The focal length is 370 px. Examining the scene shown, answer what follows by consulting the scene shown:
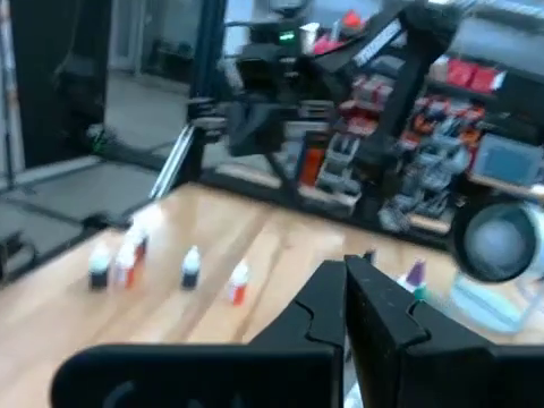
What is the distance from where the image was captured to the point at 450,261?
0.646 meters

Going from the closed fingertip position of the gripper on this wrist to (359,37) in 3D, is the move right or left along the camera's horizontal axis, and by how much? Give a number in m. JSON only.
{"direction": "right", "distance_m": 0.115}

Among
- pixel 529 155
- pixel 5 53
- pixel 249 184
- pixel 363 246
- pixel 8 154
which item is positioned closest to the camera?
pixel 363 246

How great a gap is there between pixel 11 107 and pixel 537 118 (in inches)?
178.08

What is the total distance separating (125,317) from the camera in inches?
14.55

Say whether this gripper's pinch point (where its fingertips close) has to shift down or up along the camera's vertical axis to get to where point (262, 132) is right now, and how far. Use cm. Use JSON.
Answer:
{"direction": "up", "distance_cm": 10.1}

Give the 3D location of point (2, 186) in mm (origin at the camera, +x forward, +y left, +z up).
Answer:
(2336, 1592, 104)

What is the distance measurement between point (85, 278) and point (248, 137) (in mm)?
233

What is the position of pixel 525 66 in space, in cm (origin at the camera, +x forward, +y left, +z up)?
(370.1, -274.3, 149.5)

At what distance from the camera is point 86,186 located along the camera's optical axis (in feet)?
8.522

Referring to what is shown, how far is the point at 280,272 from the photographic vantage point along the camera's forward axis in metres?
0.500

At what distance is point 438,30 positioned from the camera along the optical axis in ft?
1.878

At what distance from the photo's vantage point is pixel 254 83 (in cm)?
43.4

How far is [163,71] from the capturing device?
15.769ft

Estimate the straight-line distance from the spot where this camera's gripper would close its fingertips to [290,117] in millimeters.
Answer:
351

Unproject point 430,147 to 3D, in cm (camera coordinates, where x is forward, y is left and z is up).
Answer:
(206.2, -92.6, 32.8)

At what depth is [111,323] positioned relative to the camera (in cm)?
35.9

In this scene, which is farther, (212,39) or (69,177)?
(69,177)

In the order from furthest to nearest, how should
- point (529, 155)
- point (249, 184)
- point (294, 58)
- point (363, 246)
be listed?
point (529, 155) → point (249, 184) → point (363, 246) → point (294, 58)

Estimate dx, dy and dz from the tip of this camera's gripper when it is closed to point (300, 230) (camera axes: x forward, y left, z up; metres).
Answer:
(0.533, -0.031, -0.028)

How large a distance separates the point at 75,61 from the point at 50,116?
215.6 cm

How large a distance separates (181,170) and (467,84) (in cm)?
187.1

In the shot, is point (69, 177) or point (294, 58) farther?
point (69, 177)

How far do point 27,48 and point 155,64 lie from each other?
2691mm

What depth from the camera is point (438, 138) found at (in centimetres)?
203.1

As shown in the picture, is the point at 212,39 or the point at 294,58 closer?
the point at 294,58

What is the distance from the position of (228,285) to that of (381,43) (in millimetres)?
426
